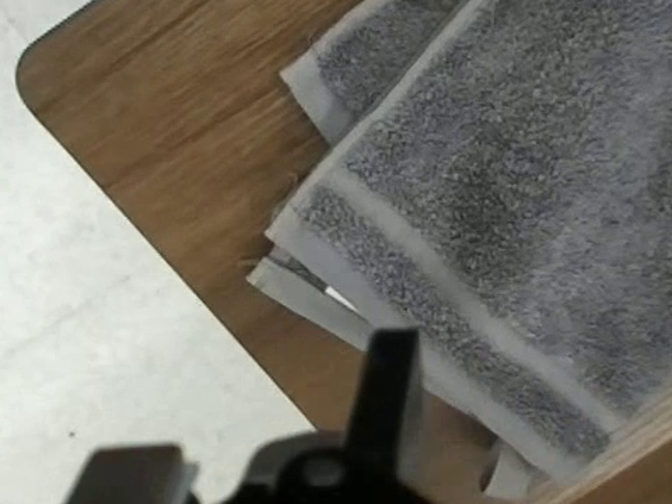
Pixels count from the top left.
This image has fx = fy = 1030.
<question>Estimate the camera's range to point (347, 380). Use centimeters.</question>
<answer>Point (347, 380) sits about 43.1 centimeters away.</answer>
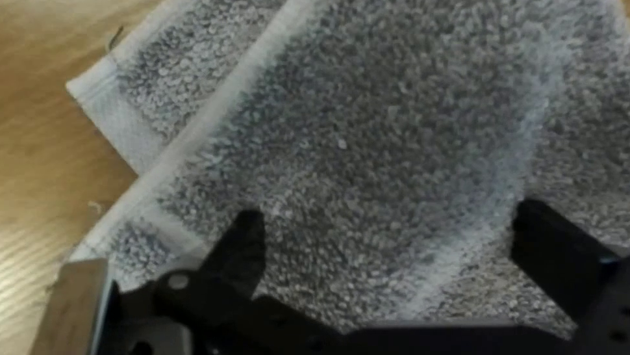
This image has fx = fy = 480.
<question>Estimate the camera's range to point (438, 288). Use centimeters.</question>
<answer>Point (438, 288) sits about 17.3 centimeters away.</answer>
